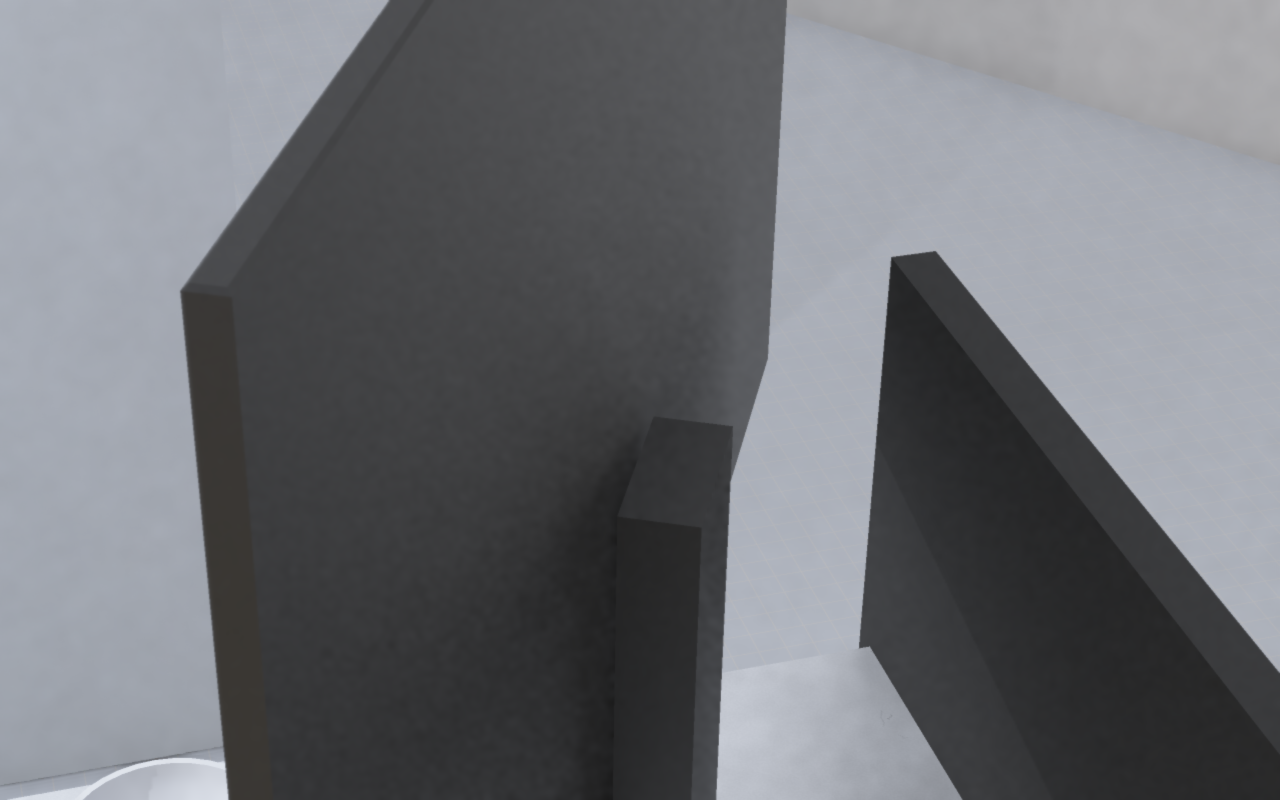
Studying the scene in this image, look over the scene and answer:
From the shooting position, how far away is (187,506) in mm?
1997

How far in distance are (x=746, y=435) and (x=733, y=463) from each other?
5.142ft

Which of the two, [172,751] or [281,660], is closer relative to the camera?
[281,660]

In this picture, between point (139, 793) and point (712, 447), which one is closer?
point (712, 447)

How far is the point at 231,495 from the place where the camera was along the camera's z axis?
0.382m

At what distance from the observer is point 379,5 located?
3477 millimetres

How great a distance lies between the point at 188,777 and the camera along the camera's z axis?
1.021 meters

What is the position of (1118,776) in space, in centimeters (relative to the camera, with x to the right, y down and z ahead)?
(17.1, 13.4, 88.4)

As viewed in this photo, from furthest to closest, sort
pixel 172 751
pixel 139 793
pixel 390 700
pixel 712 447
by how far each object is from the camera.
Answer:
pixel 172 751
pixel 139 793
pixel 712 447
pixel 390 700

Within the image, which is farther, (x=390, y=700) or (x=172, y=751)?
(x=172, y=751)

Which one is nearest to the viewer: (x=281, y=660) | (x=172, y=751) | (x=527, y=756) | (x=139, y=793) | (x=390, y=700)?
(x=281, y=660)

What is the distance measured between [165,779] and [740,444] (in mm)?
274

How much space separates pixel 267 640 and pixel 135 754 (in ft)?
5.811

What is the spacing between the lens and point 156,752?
6.950 feet

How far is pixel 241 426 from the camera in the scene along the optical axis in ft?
1.230

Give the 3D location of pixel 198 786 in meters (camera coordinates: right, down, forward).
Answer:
(-0.182, 0.159, 1.020)

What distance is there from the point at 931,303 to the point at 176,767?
1.190 feet

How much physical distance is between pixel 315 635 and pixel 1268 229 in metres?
2.675

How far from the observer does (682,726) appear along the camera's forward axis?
75.9cm

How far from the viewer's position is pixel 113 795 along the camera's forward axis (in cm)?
101.1

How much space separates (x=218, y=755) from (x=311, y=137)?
5.868ft

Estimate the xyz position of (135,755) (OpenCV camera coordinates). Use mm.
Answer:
(-430, 303, 2113)

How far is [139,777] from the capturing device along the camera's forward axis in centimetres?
101.7
